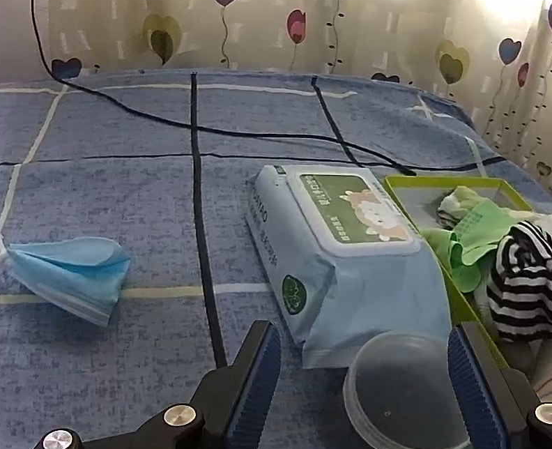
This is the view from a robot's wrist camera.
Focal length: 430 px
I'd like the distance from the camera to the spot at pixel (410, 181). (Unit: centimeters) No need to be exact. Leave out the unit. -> 38
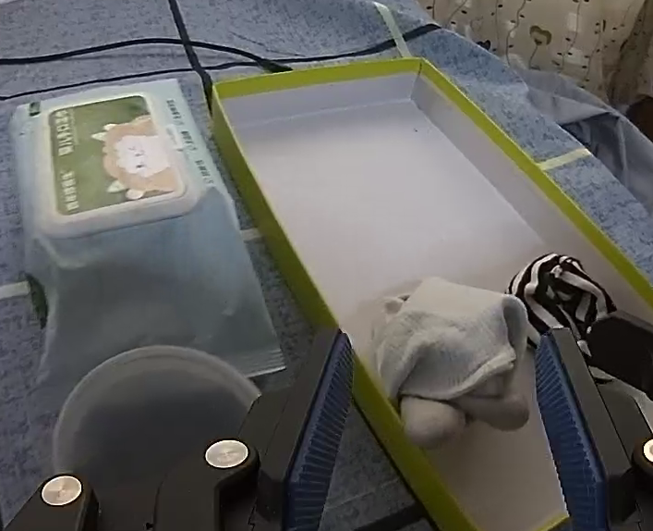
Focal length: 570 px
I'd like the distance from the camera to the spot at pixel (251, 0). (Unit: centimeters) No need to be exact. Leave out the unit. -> 45
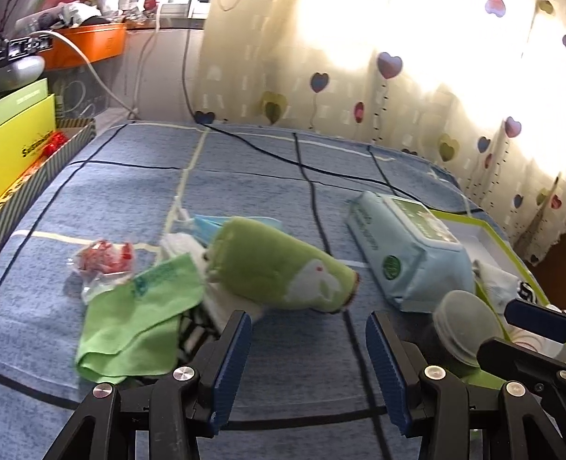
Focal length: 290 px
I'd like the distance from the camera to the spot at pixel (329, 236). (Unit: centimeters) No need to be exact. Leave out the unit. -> 32
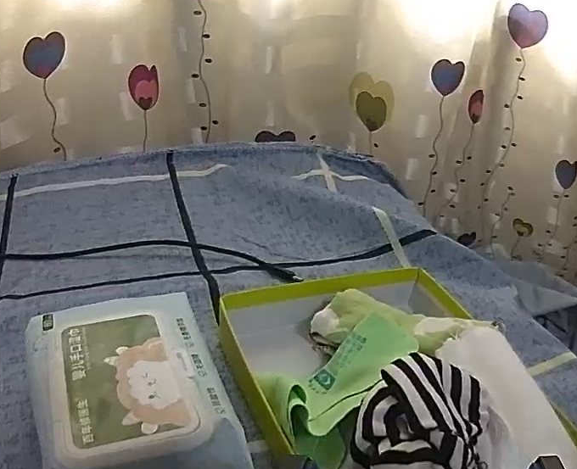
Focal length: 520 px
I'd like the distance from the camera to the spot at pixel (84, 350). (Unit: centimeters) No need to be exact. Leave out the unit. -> 22
